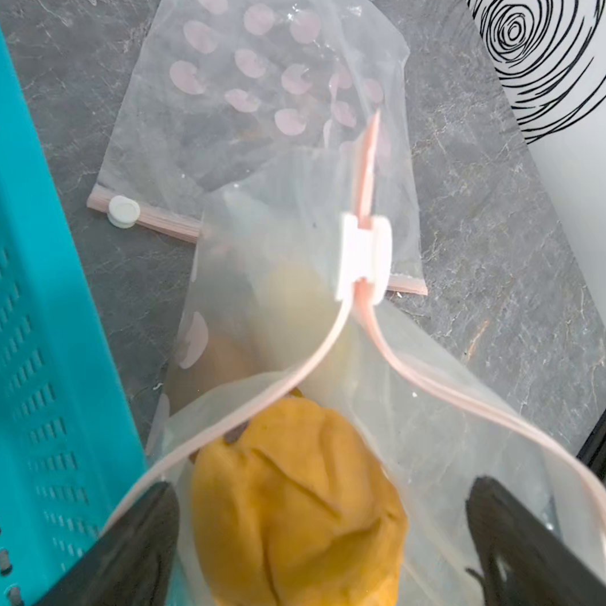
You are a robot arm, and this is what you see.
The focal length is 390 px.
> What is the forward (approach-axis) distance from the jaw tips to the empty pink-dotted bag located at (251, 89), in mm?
267 mm
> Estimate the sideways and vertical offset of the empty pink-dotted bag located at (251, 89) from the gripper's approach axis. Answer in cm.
5.3 cm to the left, 8.1 cm up
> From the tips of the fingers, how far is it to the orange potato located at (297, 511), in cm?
1.2 cm
